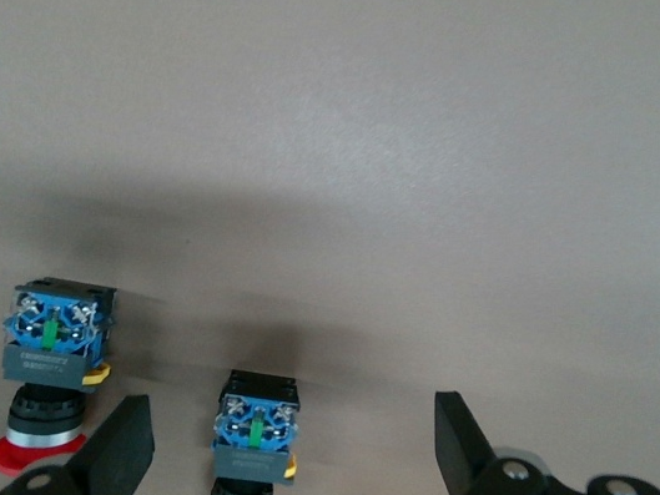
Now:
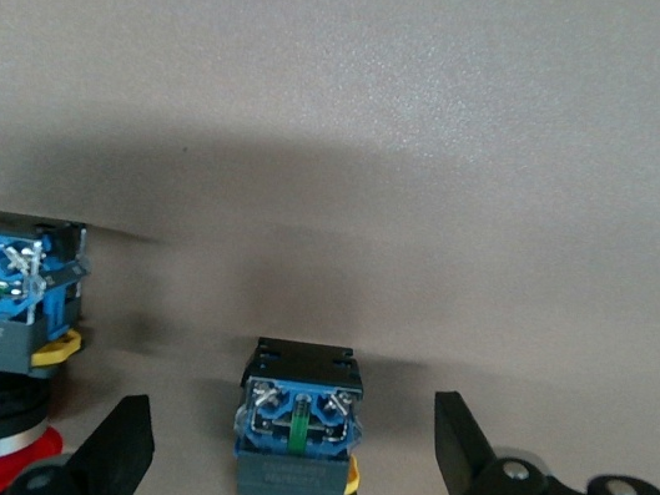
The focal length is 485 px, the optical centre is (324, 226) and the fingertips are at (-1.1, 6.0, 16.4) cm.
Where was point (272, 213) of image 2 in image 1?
[244, 284]
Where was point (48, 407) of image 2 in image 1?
[83, 415]
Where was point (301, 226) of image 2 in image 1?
[264, 293]
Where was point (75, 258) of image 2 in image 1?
[110, 313]
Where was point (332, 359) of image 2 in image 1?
[280, 385]
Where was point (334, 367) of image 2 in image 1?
[282, 389]
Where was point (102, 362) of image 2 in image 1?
[122, 384]
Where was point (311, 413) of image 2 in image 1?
[265, 419]
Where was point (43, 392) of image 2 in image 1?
[82, 404]
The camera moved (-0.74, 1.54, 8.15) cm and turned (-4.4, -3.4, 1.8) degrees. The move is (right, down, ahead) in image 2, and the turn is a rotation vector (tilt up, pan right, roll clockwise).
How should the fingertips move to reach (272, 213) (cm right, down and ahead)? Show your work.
Match in image 1: (244, 284)
Lens distortion: small
Without the rotation = (244, 284) rotated by (4.4, 3.4, -1.8) degrees = (275, 248)
Disparity in y = 248 - 213 = 35 px
Pixels from centre = 248 - 226 = 22 px
Depth = (focal length × move down - pixels from centre × move ahead) / disparity = (485 × 1.54 - 22 × 8.15) / 35 = (746.9 - 179.3) / 35 = 567.6 / 35 = 16.2 cm
Right of the camera = (x - centre x) × depth / focal length = (272 - 324) × 16.2 / 485 = -1.7 cm
Down from the camera = (y - centre y) × depth / focal length = (213 - 226) × 16.2 / 485 = -0.4 cm
Offset = (right, down, depth) - fingertips = (-1.7, -0.4, 16.2) - (-1.1, 6.0, 16.4) = (-0.6, -6.4, -0.2) cm
Between the fingers? no
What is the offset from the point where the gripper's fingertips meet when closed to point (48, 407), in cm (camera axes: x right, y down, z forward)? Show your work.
Match in image 1: (83, 415)
Lens distortion: small
Without the rotation = (83, 415) rotated by (4.4, 3.4, -1.8) degrees = (129, 376)
Disparity in x = 129 - 48 = 81 px
Pixels from centre = 129 - 324 = -195 px
Depth = (focal length × move right - pixels from centre × move ahead) / disparity = (485 × (-0.74) - (-195) × 8.15) / 81 = (-358.9 - (-1589.25)) / 81 = 1230.35 / 81 = 15.2 cm
Right of the camera ≈ -8.8 cm
Down from the camera ≈ 5.7 cm
Offset = (right, down, depth) - fingertips = (-8.8, 5.7, 15.2) - (-1.1, 6.0, 16.4) = (-7.7, -0.3, -1.2) cm
Between the fingers? no
